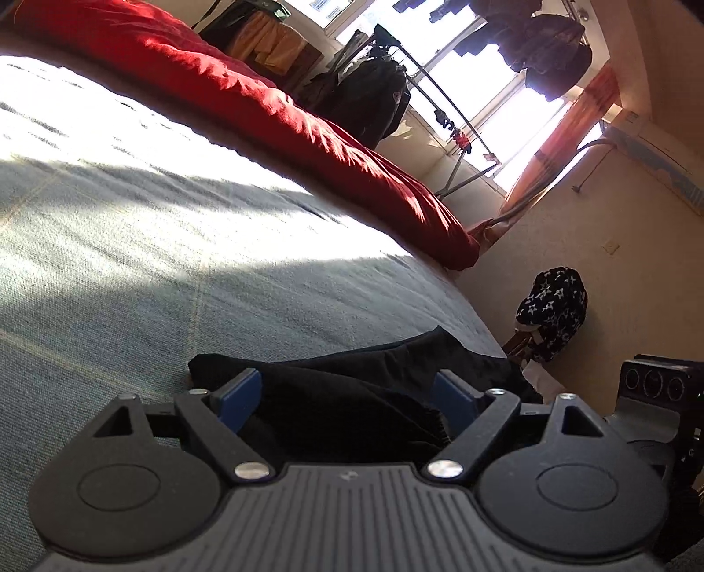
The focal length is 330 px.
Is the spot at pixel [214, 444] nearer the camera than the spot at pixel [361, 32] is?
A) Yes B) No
A) Yes
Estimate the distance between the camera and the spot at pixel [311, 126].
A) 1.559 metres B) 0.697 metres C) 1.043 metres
B) 0.697 metres
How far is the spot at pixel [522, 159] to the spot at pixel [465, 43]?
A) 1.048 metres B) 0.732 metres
A) 1.048 metres
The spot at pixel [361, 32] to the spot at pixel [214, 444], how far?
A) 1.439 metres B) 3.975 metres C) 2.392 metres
C) 2.392 metres
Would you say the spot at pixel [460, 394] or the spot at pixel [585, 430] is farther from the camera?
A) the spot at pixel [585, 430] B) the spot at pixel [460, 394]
B) the spot at pixel [460, 394]
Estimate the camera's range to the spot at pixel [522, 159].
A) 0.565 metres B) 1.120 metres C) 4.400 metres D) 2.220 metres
D) 2.220 metres
